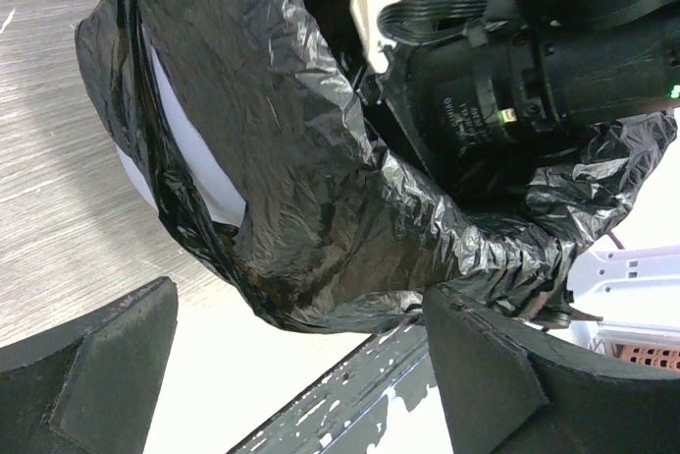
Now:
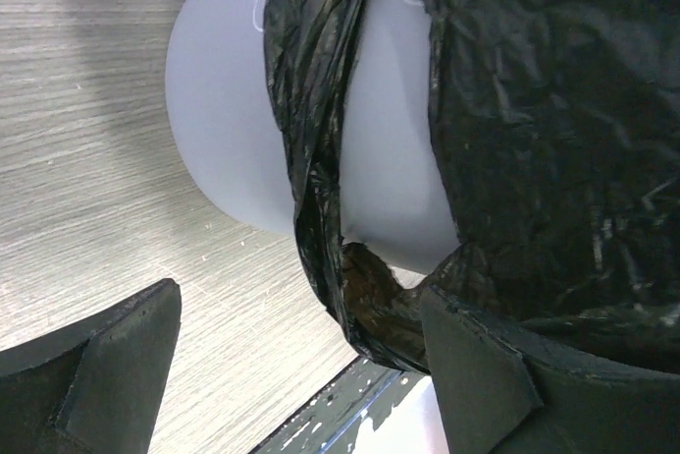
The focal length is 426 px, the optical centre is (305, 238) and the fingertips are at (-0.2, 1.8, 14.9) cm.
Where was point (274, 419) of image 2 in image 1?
[282, 395]
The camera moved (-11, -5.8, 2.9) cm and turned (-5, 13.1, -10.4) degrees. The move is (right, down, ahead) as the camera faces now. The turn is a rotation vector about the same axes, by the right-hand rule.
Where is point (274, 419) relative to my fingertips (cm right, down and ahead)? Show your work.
In image 1: (282, 395)
Lens distortion: small
With the camera's turn undone = (282, 395) rotated by (5, -13.1, 10.4) degrees = (158, 345)
Shift in x = 158 - 274 = -116 px
Pixels from centre = 158 - 305 = -147 px
Depth = (focal length * move right - pixels from centre * move ahead) / shift = (426 * (-11) - (-147) * 2.9) / (-116) = (-4686 - (-426.3)) / (-116) = -4259.7 / (-116) = 36.7 cm
Right of the camera = (x - centre x) * depth / focal length = (274 - 305) * 36.7 / 426 = -2.7 cm
Down from the camera = (y - centre y) * depth / focal length = (419 - 238) * 36.7 / 426 = 15.6 cm
From the fingertips = (right, down, depth) - fingertips = (-2.7, 15.6, 36.7) - (-0.2, 1.8, 14.9) = (-2.5, 13.8, 21.8) cm
Would closing now pinch that exact spot? no
